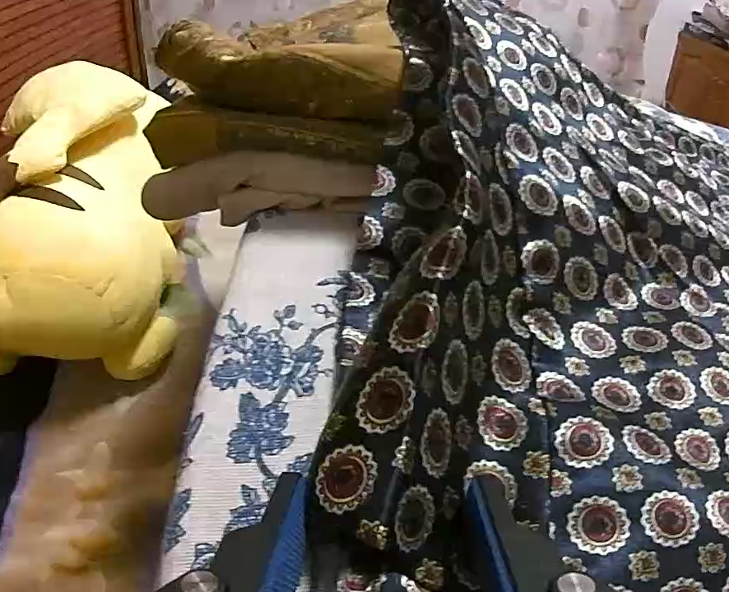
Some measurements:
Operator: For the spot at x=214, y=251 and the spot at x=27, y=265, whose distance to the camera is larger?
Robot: the spot at x=214, y=251
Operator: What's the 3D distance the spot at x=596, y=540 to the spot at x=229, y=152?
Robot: about 7.6 inches
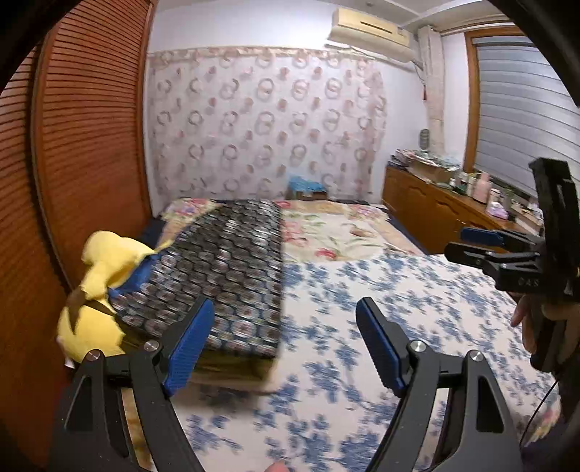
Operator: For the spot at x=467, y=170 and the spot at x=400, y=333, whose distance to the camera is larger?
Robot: the spot at x=467, y=170
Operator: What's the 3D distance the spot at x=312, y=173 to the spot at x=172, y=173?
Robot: about 51.6 inches
